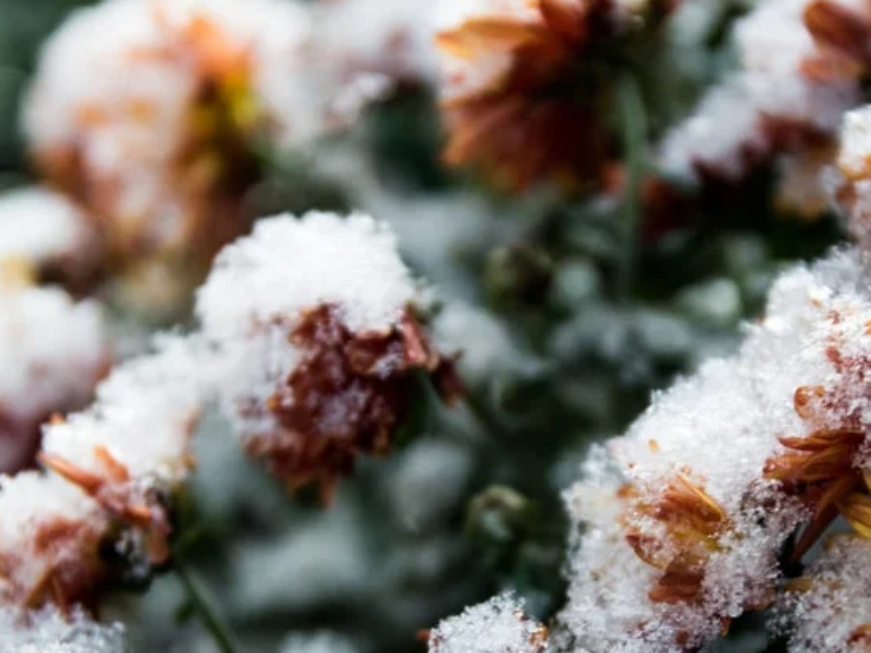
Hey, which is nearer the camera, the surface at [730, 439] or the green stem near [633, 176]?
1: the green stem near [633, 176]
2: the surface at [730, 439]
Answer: 2
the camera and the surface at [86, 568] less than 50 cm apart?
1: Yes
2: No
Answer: 1
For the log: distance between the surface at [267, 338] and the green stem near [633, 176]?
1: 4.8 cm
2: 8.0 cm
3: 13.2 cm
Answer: 2
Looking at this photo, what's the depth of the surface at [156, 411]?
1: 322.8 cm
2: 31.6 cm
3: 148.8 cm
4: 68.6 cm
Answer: 2
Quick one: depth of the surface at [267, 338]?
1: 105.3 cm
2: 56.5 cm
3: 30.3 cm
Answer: 3
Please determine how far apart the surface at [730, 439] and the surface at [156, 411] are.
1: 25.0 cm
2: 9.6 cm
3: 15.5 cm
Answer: 2
